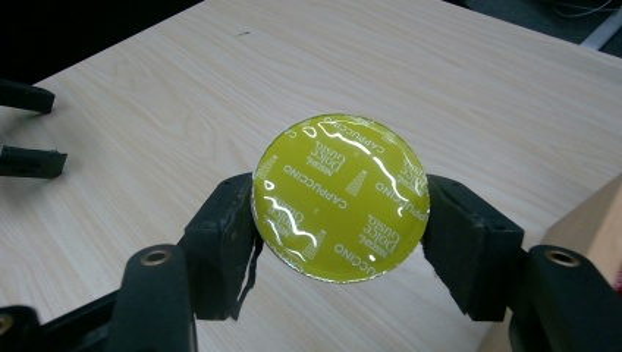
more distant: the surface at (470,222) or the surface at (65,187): The surface at (65,187).
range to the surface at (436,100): 30.8 cm.
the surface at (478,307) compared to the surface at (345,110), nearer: The surface at (478,307).
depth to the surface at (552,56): 34.0 cm.
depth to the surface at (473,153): 26.9 cm.
